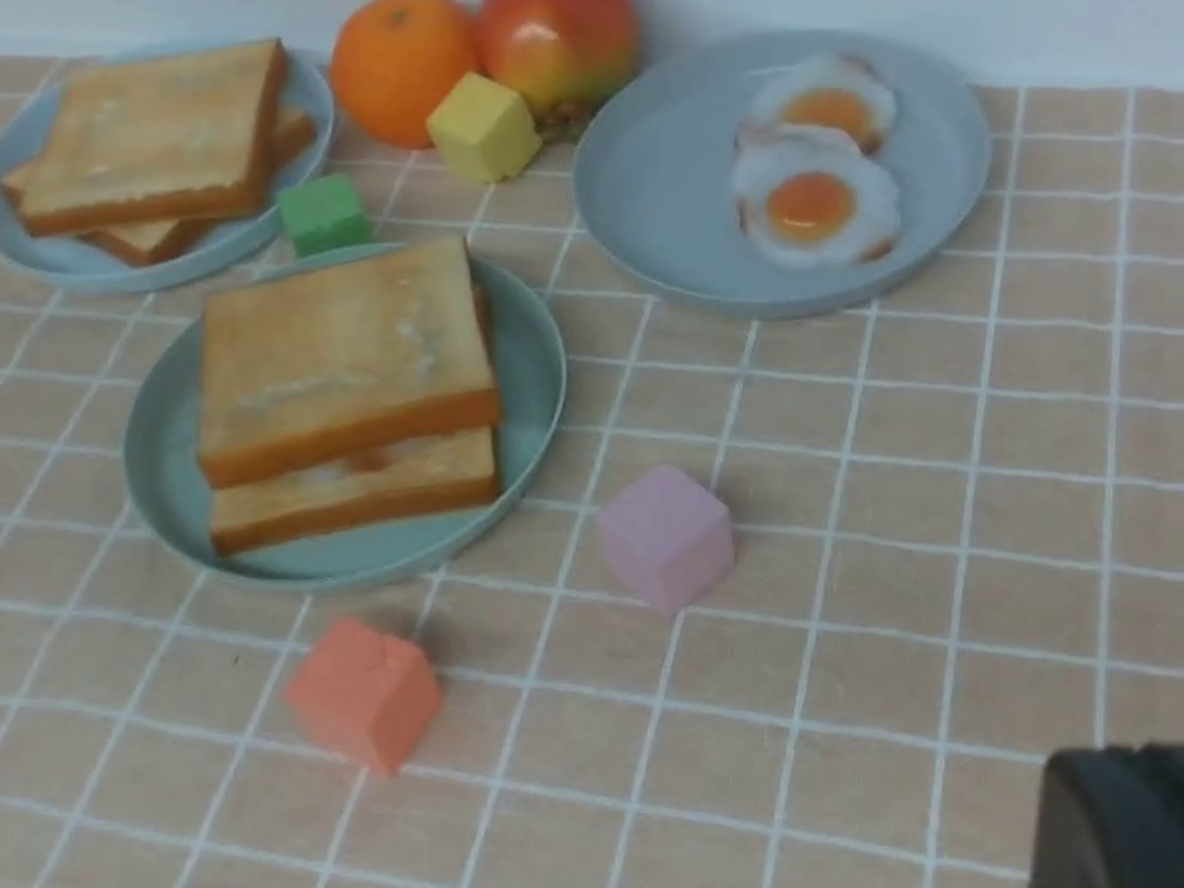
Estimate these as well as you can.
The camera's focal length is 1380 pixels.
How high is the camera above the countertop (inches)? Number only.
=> 16.6
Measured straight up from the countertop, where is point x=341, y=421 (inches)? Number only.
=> 2.0
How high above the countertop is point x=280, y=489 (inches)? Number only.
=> 1.1
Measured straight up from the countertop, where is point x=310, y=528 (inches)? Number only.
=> 0.7
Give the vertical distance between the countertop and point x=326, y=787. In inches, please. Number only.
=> 0.0
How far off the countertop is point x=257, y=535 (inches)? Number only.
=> 0.8
